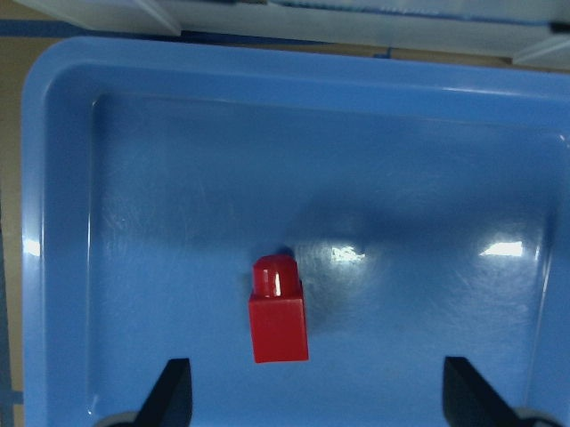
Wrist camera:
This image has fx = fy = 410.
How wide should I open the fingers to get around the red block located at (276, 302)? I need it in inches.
about 1 in

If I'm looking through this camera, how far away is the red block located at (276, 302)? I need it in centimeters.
about 22 cm

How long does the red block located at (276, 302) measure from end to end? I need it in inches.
about 2 in

